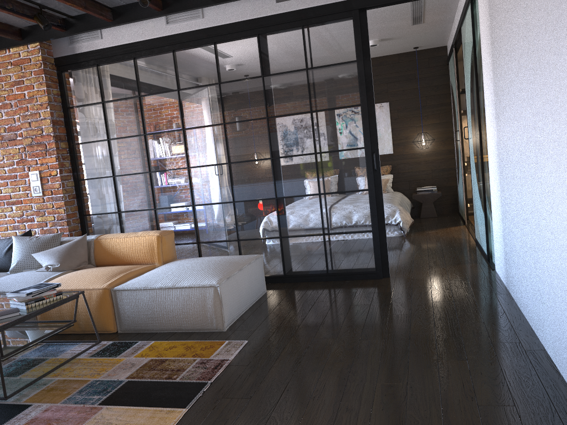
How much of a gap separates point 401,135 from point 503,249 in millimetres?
4809

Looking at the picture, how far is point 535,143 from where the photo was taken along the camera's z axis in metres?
2.47

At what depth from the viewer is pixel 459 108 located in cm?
705

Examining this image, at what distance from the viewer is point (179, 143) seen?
4806 millimetres

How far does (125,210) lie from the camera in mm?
5060

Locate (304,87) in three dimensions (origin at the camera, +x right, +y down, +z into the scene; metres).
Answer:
(0.19, -1.15, 4.41)

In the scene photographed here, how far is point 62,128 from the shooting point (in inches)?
200

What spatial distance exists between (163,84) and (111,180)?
113 cm

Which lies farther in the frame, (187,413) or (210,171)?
(210,171)

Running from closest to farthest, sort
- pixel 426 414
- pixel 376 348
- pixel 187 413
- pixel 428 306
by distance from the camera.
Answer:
pixel 426 414 → pixel 187 413 → pixel 376 348 → pixel 428 306

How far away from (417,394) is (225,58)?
3444mm

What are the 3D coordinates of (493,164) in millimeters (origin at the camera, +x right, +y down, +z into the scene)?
(1694, -417, 3969)

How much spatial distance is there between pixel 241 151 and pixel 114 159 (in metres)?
1.37

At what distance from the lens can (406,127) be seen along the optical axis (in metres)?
8.26

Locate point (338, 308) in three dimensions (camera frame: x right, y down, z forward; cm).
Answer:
(42, 70, 372)

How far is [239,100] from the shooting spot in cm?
459

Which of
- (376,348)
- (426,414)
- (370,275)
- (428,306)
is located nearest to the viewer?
(426,414)

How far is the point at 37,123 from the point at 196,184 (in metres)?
1.76

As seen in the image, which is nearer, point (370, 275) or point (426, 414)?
point (426, 414)

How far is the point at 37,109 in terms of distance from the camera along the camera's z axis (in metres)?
4.94

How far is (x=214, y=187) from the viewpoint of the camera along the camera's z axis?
188 inches

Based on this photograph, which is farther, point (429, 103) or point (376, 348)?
point (429, 103)

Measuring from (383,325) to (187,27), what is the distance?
3.23 m
